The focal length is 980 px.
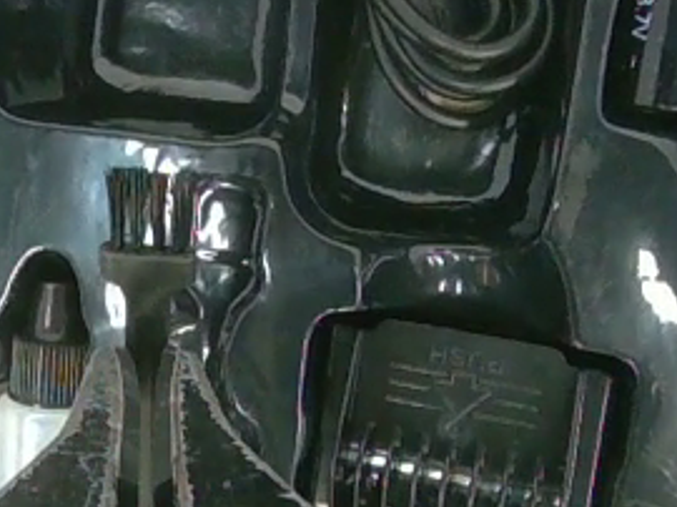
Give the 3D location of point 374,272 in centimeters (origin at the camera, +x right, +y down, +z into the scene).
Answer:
(0.5, 0.3, 16.8)

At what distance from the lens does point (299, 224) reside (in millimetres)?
166

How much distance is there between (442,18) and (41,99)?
0.244ft

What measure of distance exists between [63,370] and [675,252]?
0.104 metres

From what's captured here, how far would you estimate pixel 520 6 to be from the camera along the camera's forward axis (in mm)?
173

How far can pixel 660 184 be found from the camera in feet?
0.528

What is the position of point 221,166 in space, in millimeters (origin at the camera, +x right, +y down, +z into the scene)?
(-20, -15, 166)

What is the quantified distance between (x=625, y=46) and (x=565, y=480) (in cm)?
7.1

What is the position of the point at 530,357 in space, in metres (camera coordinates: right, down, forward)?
(0.031, 0.017, 0.173)

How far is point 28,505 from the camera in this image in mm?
85

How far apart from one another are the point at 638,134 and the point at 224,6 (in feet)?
0.288

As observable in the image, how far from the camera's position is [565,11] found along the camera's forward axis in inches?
6.73

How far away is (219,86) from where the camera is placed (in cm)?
20.4

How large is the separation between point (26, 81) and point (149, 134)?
0.029 metres

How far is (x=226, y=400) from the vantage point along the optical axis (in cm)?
17.2

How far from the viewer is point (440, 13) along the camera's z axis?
17.5 cm

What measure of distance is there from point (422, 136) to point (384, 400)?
0.052 metres

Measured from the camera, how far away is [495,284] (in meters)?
0.168
